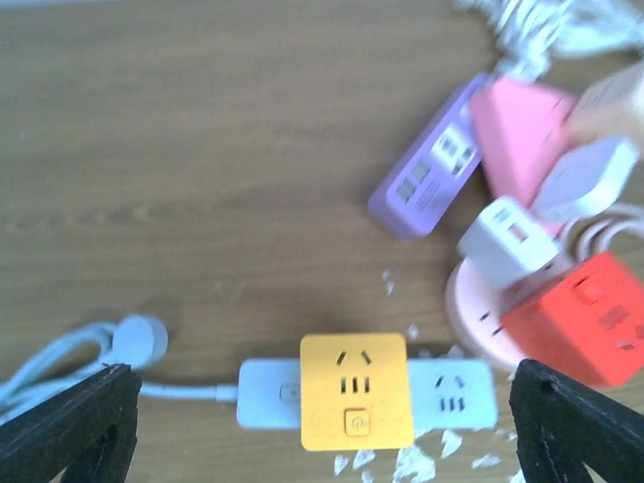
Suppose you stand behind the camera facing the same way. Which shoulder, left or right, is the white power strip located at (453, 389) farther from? left
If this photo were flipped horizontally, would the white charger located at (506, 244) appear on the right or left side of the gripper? left
